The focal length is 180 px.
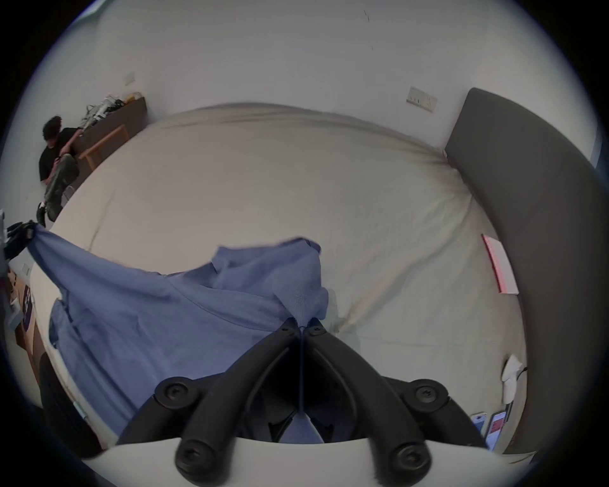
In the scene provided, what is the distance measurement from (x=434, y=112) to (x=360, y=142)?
0.635 m

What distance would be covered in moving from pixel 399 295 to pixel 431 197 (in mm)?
383

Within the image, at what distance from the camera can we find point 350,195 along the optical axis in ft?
1.353

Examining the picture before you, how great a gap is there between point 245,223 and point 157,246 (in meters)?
0.194

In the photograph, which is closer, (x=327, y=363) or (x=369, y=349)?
(x=327, y=363)

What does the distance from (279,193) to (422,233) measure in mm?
346

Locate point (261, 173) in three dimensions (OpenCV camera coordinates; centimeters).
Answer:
(-11.1, -18.2, 43.3)

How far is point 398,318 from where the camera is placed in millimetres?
253

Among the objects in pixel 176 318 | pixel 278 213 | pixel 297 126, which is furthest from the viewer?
pixel 297 126

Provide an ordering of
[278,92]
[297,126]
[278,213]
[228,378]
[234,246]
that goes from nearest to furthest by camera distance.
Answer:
[228,378] → [234,246] → [278,213] → [297,126] → [278,92]

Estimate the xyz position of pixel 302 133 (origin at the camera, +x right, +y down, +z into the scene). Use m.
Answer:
(-0.007, -0.423, 0.611)

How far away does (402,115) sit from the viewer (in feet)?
2.484

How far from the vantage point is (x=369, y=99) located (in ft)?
2.432

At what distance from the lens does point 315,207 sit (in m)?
0.375

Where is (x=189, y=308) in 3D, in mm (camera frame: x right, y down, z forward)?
(-159, 89, 206)

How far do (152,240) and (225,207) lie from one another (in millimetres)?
180

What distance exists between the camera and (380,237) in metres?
0.346

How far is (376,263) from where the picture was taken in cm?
31.0

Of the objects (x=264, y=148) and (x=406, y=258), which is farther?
(x=264, y=148)

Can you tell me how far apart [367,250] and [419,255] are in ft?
0.403

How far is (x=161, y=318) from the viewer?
0.199 metres

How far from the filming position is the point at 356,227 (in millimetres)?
355

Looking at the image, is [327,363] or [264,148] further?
[264,148]
